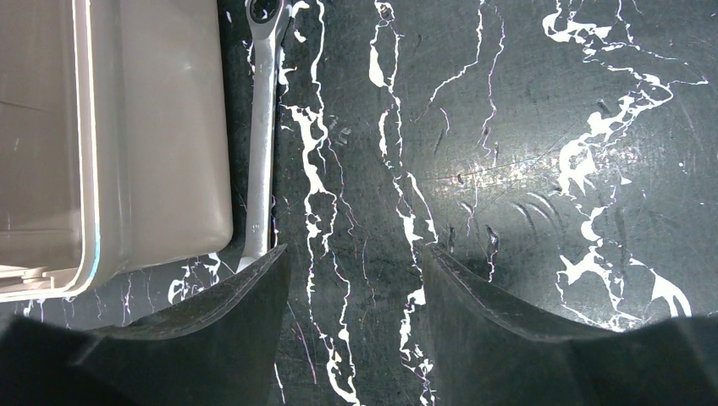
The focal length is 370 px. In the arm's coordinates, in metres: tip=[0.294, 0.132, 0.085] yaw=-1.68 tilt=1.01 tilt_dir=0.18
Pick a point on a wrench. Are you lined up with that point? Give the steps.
Wrench: pixel (267, 41)
Going straight down, the gripper lands at: (407, 247)
Error right in the picture ≈ -0.093 m
Error up in the picture ≈ 0.142 m
Picture right, in the arm's axes = (cos(yaw), sin(yaw)) = (cos(-1.68), sin(-1.68)) = (-0.109, -0.994)
Picture up, in the arm's axes = (-sin(yaw), cos(yaw)) = (0.994, -0.109)
Move = error right × picture right + error up × picture up = -0.093 × (-0.109, -0.994) + 0.142 × (0.994, -0.109) = (0.151, 0.077) m
Goal = tip + move = (0.294, 0.132) + (0.151, 0.077) = (0.445, 0.209) m
Distance to move = √(0.151² + 0.077²) = 0.169 m
Lined up (within 0.02 m)? 0.169 ≥ 0.02, so no
